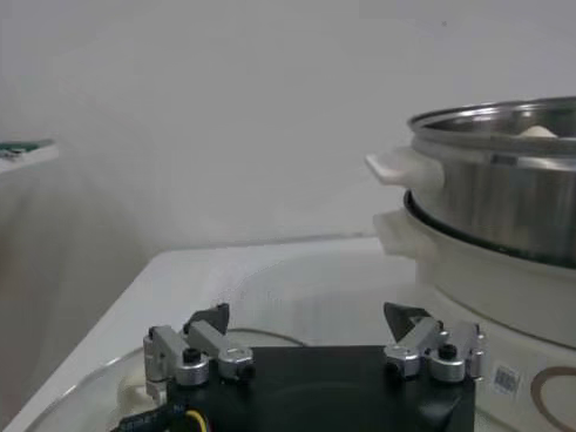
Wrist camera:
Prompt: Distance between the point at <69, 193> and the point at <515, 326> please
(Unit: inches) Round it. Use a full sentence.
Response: Between the point at <69, 193> and the point at <515, 326>, the distance is 28 inches.

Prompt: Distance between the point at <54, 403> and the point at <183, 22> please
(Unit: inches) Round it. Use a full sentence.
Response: Between the point at <54, 403> and the point at <183, 22>, the distance is 21 inches.

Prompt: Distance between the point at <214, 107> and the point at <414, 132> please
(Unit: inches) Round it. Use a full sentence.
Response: Between the point at <214, 107> and the point at <414, 132>, the distance is 16 inches.

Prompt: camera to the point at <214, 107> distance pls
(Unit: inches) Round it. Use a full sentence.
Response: The estimated depth of the point at <214, 107> from the camera is 25 inches.

